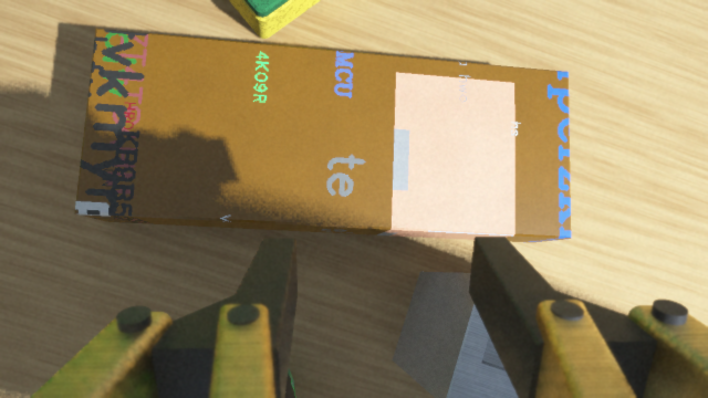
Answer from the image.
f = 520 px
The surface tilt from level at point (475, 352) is 0°.
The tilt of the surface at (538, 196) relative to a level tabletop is 0°.
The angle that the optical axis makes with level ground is 80°.
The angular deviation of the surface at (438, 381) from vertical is 0°.
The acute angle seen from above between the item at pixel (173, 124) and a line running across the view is 2°.
